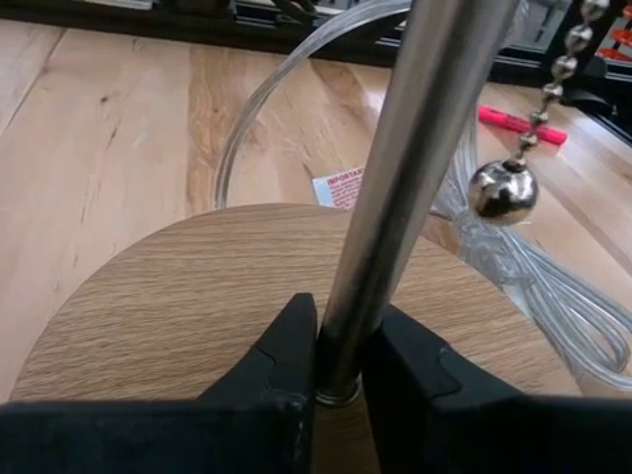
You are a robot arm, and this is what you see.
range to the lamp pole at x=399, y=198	6.4 centimetres
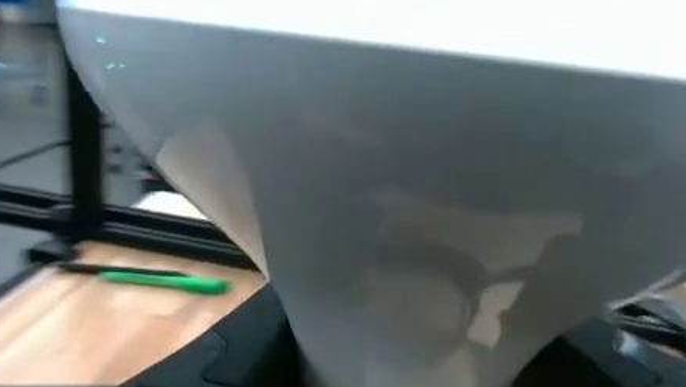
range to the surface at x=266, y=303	8.3 centimetres
